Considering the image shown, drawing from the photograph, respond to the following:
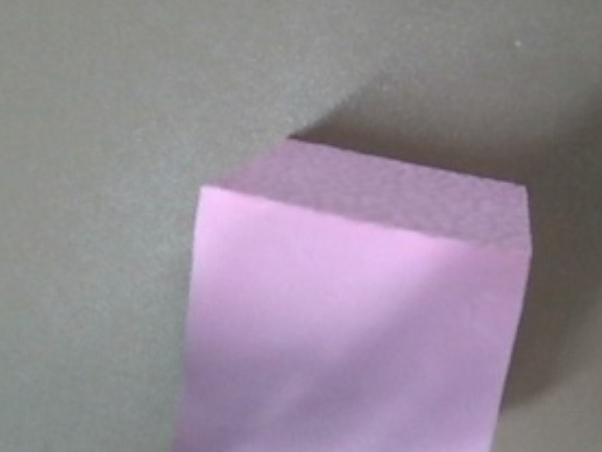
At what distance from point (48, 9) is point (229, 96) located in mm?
51

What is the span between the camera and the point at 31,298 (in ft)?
0.767

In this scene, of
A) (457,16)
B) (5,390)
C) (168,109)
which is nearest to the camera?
(457,16)

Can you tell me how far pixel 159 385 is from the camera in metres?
0.231

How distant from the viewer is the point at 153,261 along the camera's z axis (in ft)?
0.731

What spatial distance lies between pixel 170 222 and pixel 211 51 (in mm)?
45

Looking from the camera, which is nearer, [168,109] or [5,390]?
[168,109]

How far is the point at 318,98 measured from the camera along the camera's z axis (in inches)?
7.98

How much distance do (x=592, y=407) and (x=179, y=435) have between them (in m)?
0.103

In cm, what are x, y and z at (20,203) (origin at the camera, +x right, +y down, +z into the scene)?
(-7.3, -0.6, 22.8)

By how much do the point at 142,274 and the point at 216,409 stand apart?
0.231ft

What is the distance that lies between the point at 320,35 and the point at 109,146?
0.062 metres

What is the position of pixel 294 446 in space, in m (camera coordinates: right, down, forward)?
(-0.001, 0.041, 0.160)

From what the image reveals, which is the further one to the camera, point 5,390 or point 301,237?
point 5,390

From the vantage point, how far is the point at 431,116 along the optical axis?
0.647ft

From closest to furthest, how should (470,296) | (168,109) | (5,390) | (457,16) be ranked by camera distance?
(470,296) < (457,16) < (168,109) < (5,390)

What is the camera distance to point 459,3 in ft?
0.623

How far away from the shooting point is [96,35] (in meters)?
0.212

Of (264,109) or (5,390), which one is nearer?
(264,109)

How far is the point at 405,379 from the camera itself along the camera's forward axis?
151 mm

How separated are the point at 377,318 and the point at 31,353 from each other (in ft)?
0.411

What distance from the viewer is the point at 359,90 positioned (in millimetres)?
200

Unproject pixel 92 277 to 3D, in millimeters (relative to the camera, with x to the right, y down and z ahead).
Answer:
(-55, 13, 228)
